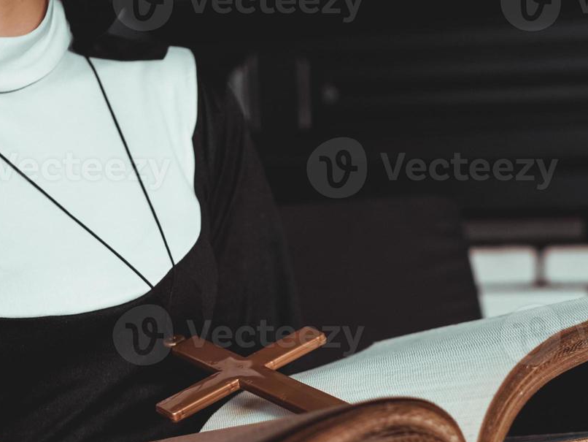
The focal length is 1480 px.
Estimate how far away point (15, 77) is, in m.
0.911
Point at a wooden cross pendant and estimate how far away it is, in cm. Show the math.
Position in the image: (247, 375)
Edge pixels: (157, 404), (343, 402)
Apparent size = √((343 − 157)² + (404 − 402)²) = 186 px
True size ≈ 10.0 cm
Depth = focal length × true size ÷ apparent size = 1480 × 10.0 ÷ 186 = 79.6 cm
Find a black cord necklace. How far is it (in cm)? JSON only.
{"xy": [39, 187], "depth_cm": 88.7}
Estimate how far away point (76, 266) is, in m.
0.876
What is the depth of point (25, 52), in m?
0.913
